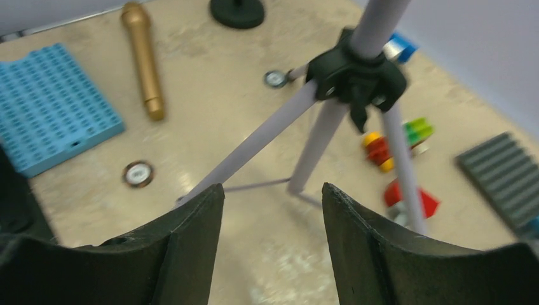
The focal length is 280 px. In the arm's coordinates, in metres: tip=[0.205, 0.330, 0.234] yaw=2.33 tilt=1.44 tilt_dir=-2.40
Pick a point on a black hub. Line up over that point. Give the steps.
Black hub: at (356, 79)
Where the gripper would land: (247, 285)
Offset right in the image ≈ 0.045 m
Offset up in the image ≈ 0.063 m
Image right, in the arm's axes = (cos(yaw), sin(yaw)) = (cos(2.33), sin(2.33)) = (-0.688, 0.725)
Image up, in the arm's axes = (-sin(yaw), cos(yaw)) = (-0.725, -0.688)
Move = offset right × image right + offset up × image up = 0.045 × (-0.688, 0.725) + 0.063 × (-0.725, -0.688) = (-0.077, -0.011) m
Goal = tip + move = (0.205, 0.330) + (-0.077, -0.011) = (0.128, 0.319) m
Length of the move = √((-0.077)² + (-0.011)²) = 0.078 m
Lined up before moving (within 0.02 m)? 0.078 ≥ 0.02, so no
